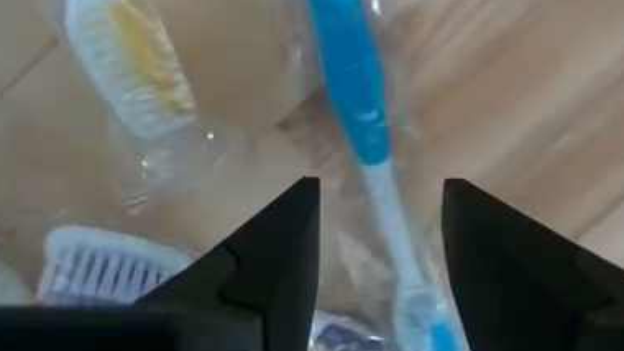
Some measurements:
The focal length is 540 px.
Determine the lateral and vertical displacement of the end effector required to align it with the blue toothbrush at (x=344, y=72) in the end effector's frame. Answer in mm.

left 8 millimeters, then up 24 millimeters

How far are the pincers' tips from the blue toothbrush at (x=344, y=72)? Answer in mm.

27 millimeters

